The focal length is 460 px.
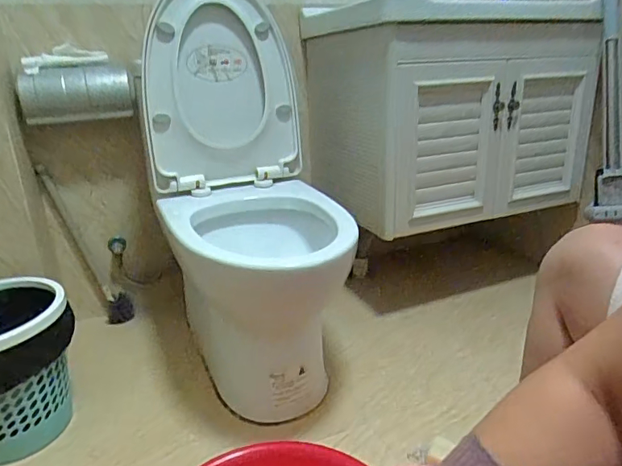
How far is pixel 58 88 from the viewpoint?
3.296 ft

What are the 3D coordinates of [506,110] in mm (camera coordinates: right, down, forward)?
(473, -297, 1125)

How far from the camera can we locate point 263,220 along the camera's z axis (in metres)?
1.038

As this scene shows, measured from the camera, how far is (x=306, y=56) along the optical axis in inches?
50.88

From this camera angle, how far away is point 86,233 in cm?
126.5

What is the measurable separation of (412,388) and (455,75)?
0.703 metres

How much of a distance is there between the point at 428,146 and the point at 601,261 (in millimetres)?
601

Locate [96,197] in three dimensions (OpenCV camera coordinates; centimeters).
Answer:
(-56.5, -9.3, 119.7)

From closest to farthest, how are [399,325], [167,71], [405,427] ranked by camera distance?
1. [405,427]
2. [167,71]
3. [399,325]

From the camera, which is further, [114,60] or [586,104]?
[586,104]

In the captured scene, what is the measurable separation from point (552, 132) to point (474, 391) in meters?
0.691

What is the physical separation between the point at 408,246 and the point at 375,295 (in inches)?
6.82

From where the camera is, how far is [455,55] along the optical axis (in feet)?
3.355

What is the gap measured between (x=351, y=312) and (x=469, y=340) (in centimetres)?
31.6

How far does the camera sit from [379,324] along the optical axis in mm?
1292

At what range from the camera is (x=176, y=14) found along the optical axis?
920 millimetres

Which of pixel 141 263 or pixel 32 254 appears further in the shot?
pixel 141 263

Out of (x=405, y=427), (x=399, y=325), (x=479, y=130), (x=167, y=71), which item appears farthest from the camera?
(x=399, y=325)

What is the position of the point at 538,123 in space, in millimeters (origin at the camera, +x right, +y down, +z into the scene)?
(577, -278, 1180)

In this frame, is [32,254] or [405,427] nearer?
[405,427]

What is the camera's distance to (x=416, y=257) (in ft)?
4.424

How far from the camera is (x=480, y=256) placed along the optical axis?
1367mm

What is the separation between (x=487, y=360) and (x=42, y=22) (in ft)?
4.142
